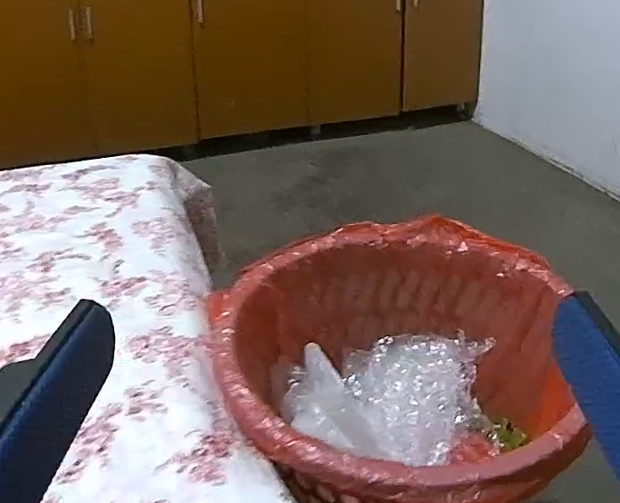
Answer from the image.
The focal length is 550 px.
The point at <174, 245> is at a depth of 49.2 centimeters.
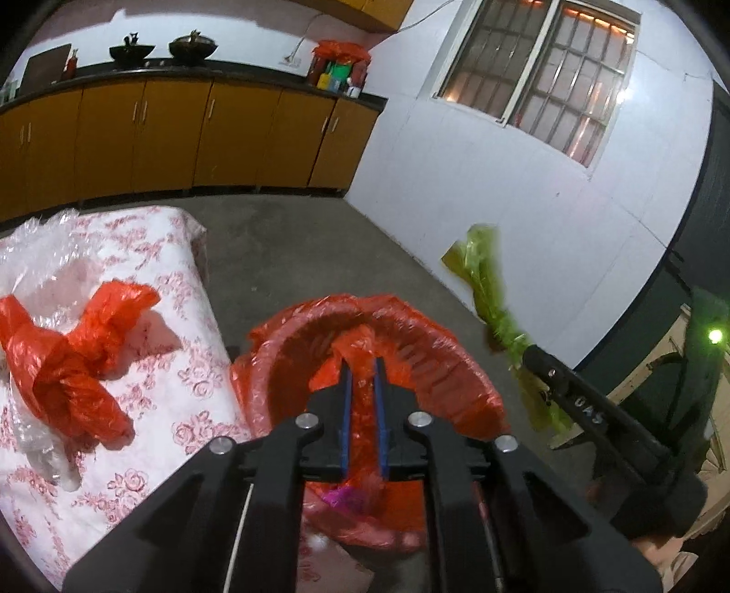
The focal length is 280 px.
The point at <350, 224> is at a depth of 178.1 centimeters.
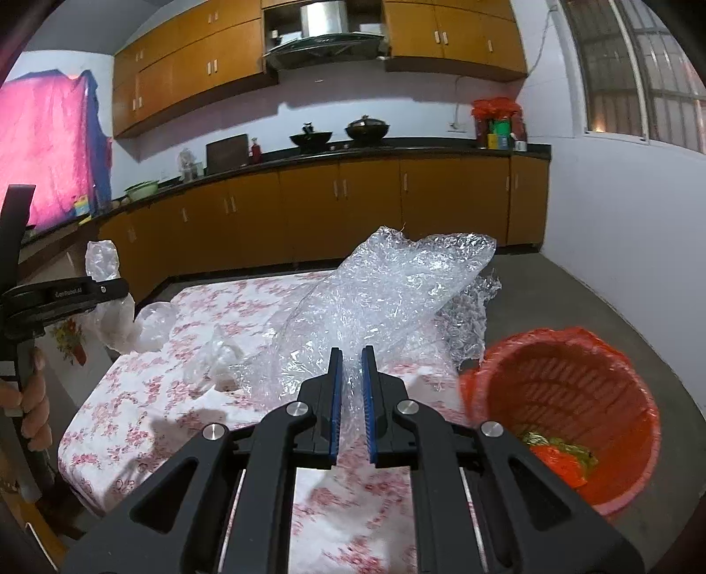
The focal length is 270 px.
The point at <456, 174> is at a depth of 155.9 centimeters.
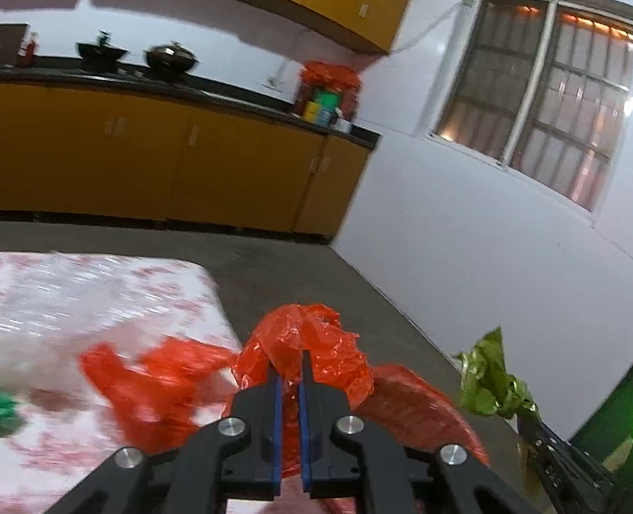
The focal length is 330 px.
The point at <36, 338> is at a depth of 20.9 centimeters.
